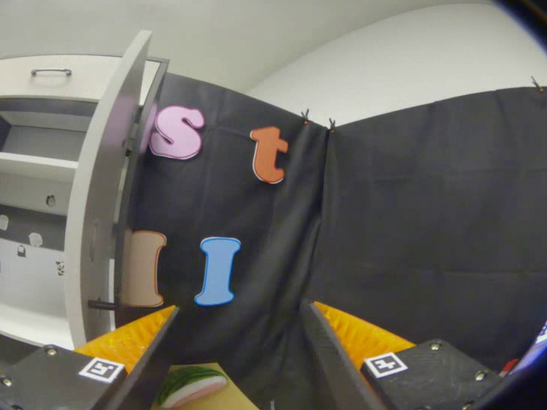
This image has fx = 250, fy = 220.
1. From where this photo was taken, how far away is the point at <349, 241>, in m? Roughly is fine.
0.94 m
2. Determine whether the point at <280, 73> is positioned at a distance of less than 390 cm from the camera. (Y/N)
Y
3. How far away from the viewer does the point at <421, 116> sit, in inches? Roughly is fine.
31 in
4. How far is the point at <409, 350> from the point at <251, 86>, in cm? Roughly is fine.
245 cm
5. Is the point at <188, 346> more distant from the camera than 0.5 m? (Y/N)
Y
